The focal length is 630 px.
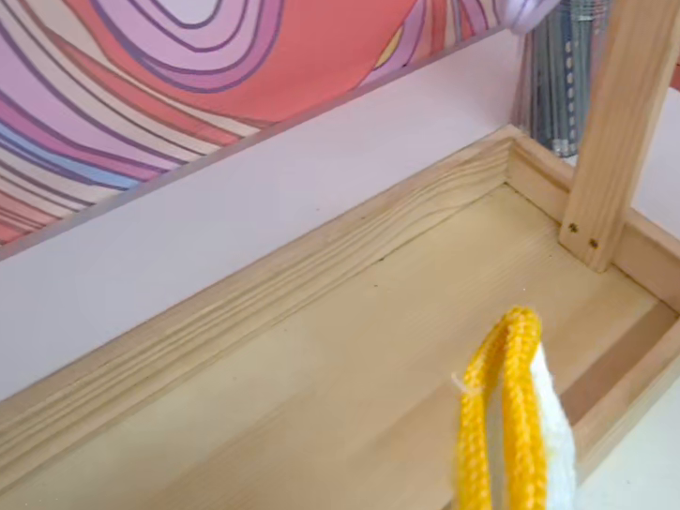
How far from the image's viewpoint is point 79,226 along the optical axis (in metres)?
0.592

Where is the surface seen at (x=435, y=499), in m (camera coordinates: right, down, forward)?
(0.059, 0.137, 0.372)

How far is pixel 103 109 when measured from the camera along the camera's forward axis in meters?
0.578

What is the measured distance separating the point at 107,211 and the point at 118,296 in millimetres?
112

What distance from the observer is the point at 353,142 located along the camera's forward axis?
62.0 cm

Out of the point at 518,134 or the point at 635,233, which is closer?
the point at 635,233

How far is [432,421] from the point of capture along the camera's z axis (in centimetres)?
40.5

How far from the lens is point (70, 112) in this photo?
0.567 m

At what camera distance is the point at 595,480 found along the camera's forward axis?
36.7cm

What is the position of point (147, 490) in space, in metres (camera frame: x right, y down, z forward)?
(-0.104, 0.128, 0.402)

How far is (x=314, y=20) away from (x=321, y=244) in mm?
269

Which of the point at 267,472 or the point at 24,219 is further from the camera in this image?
the point at 24,219

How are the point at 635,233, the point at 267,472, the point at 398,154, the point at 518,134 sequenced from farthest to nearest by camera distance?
the point at 398,154 > the point at 518,134 > the point at 635,233 > the point at 267,472

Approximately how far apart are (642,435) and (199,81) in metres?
0.466

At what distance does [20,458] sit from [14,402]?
0.035 metres

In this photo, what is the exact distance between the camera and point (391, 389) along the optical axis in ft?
1.400

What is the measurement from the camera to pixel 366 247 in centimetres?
49.2

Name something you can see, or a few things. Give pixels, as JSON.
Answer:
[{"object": "white knitted work glove", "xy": [563, 503]}]
